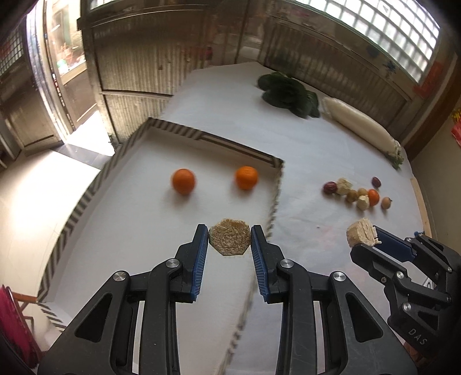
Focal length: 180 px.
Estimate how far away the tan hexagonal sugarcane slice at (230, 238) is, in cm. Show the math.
Actual size: about 2.5 cm
Endpoints: (230, 218), (230, 256)
Size in pixels = 256 - 218 = 38 px
Distance = focal length * actual size / size in pixels = 180 * 2.5 / 38 = 11.8 cm
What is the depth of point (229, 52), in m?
0.49
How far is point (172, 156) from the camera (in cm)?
25.7
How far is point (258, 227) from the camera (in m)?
0.11
